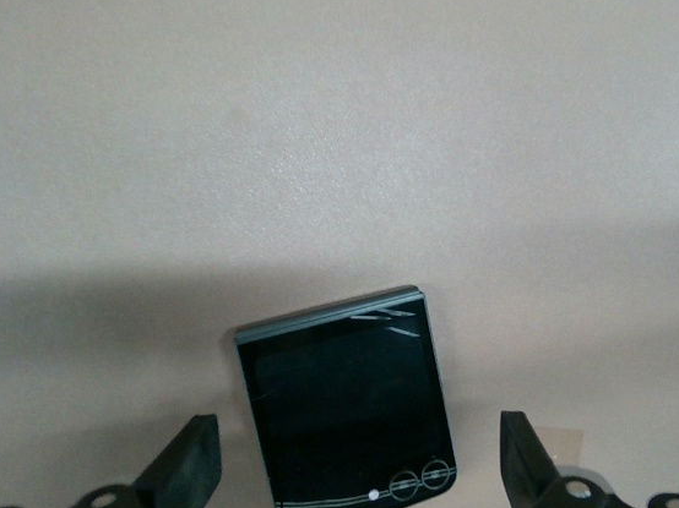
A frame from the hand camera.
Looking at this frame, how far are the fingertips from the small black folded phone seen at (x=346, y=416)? Straight-line range from the fingertips to the small black folded phone seen at (x=346, y=416): 18 millimeters.
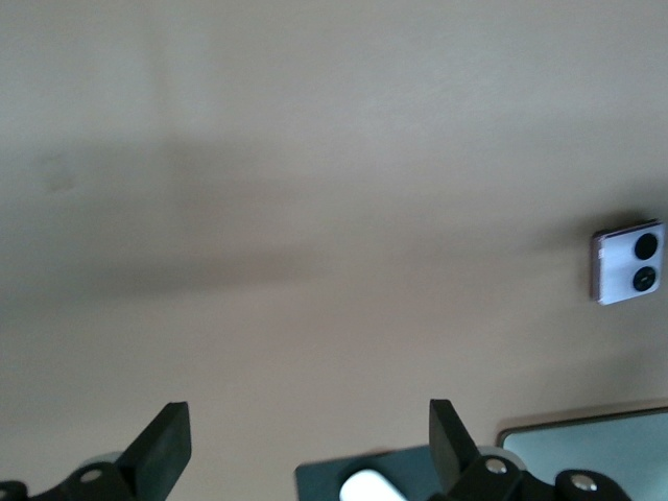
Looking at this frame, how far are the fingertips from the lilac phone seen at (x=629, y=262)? Straight-line range from the fingertips to the lilac phone seen at (x=629, y=262): 441 millimeters.
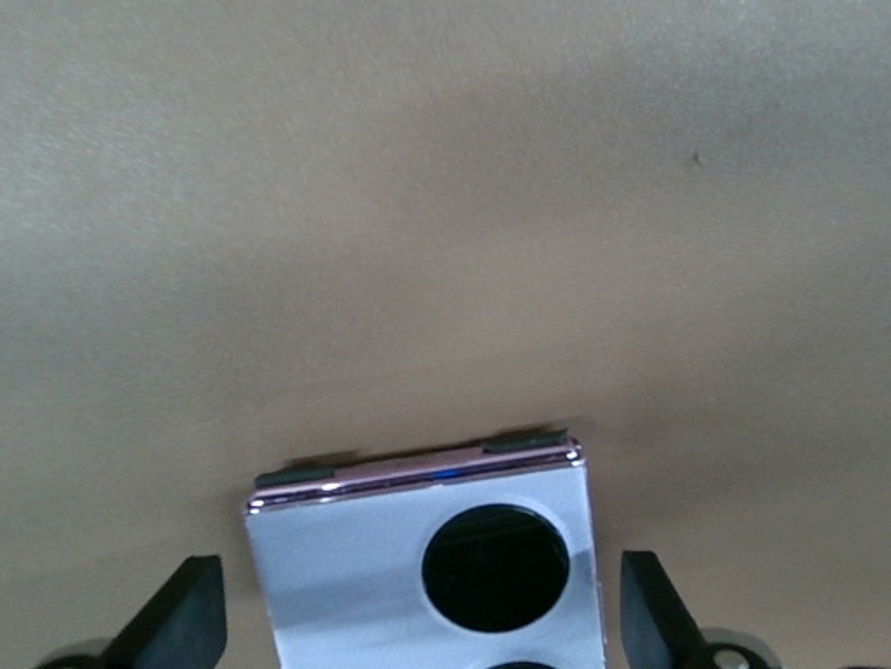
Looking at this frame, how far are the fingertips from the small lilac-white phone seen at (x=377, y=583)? Straight-line range from the fingertips to the small lilac-white phone seen at (x=377, y=583): 19 millimeters.
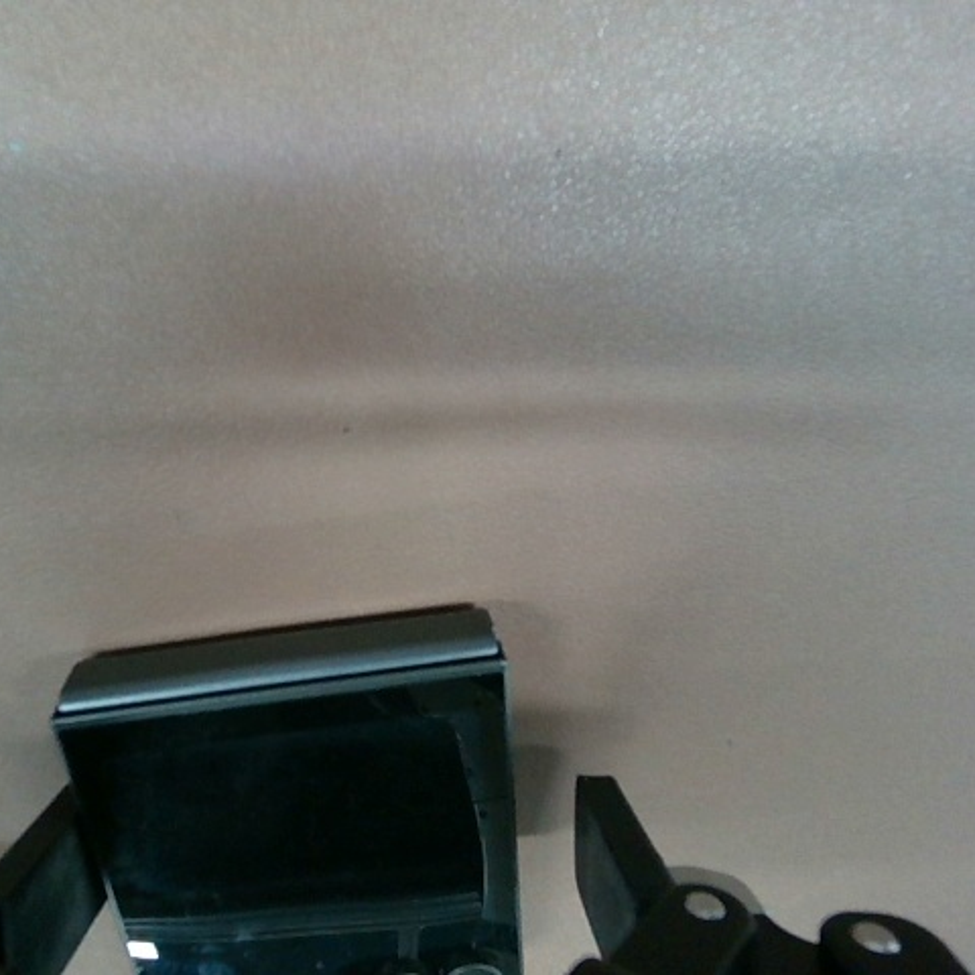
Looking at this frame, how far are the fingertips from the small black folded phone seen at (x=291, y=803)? Straight-line range from the fingertips to the small black folded phone seen at (x=291, y=803): 35 millimeters.
